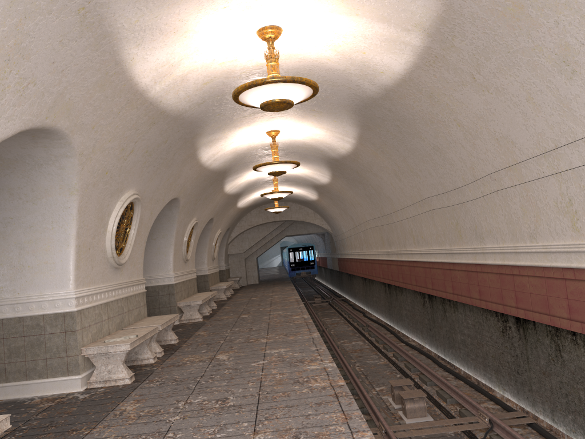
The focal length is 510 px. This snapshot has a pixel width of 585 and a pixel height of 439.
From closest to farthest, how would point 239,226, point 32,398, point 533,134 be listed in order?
point 533,134, point 32,398, point 239,226

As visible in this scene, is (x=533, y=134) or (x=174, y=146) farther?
(x=174, y=146)

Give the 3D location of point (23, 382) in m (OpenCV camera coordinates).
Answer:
(-3.28, 1.98, 6.17)

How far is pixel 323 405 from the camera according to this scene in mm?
4631

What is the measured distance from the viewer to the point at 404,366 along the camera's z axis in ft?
32.6

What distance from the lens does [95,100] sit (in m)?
5.29

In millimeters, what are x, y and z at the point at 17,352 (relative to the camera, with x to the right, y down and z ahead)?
(-3362, 1627, 6205)

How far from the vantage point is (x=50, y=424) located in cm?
489

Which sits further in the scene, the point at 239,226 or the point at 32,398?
the point at 239,226

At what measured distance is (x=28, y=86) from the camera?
13.8ft

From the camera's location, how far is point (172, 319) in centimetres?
893

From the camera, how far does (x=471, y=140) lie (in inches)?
258

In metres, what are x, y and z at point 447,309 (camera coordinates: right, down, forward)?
(2.97, 1.72, 9.69)

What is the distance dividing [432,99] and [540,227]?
2082 mm

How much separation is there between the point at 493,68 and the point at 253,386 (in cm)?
418

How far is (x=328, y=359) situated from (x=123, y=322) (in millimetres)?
3510

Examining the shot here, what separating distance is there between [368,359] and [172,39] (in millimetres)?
8465

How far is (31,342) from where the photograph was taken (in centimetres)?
622

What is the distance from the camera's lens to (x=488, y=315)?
25.6 ft

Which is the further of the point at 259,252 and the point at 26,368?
the point at 259,252

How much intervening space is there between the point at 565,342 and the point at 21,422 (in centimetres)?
586

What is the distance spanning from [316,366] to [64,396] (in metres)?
3.01

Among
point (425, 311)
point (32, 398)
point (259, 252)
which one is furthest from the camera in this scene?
point (259, 252)
